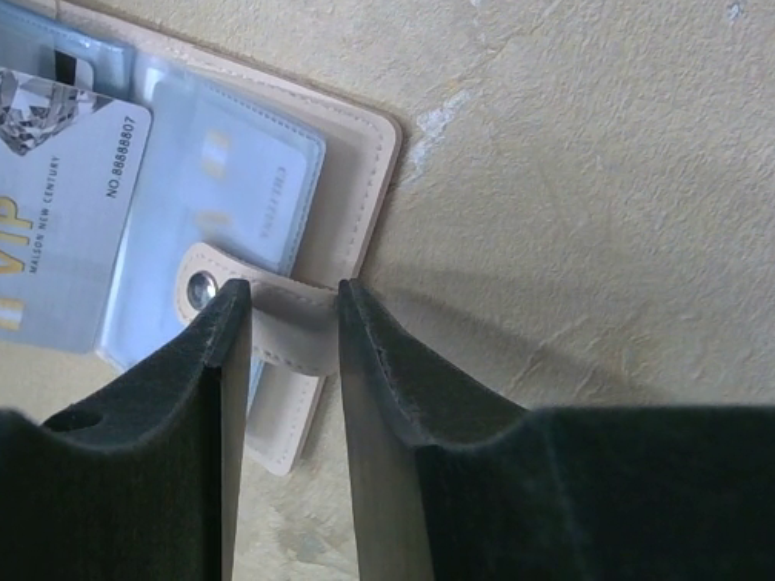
Rotating the picture 90 degrees counterclockwise, which would sit farther right, the pocket at (51, 59) or the pale credit card at (28, 220)? Answer: The pale credit card
Swiping the pale credit card at (28, 220) toward the gripper: left or right, from the camera's view? Answer: Right
